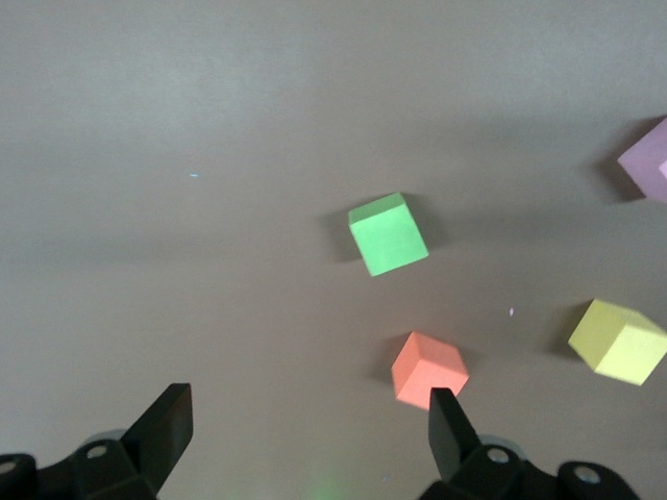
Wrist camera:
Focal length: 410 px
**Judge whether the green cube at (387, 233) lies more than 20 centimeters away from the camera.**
yep

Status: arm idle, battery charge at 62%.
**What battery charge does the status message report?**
The battery charge is reported as 62%.

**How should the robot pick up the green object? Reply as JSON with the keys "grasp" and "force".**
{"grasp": "turn the gripper to line up with two opposite flat sides, then close on them", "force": "gentle but firm"}

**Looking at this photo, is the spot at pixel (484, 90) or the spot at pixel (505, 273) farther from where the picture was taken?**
the spot at pixel (505, 273)

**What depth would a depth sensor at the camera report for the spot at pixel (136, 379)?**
53.5 centimeters

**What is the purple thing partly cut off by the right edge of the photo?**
It is a purple block with flat sides.

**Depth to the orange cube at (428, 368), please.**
45.1 centimeters

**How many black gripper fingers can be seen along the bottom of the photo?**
Two fingers.

